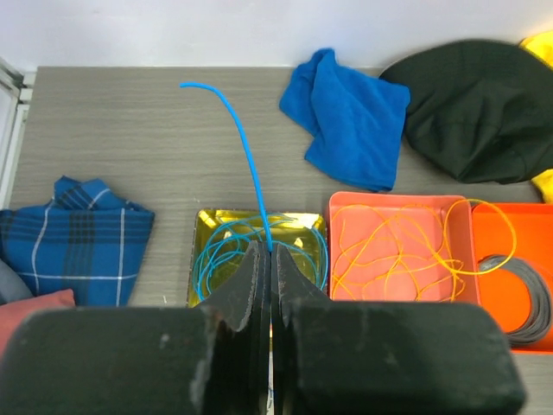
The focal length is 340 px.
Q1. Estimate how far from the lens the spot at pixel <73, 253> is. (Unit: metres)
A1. Somewhere near 0.431 metres.

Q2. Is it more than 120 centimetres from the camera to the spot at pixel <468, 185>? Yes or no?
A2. no

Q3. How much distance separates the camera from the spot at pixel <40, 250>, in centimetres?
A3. Estimated at 42.6 centimetres.

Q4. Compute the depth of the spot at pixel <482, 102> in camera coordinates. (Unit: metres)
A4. About 0.446 metres from the camera.

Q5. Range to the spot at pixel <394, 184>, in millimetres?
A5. 502 millimetres.

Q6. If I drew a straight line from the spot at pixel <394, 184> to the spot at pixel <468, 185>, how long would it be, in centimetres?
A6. Straight line: 11.1 centimetres.

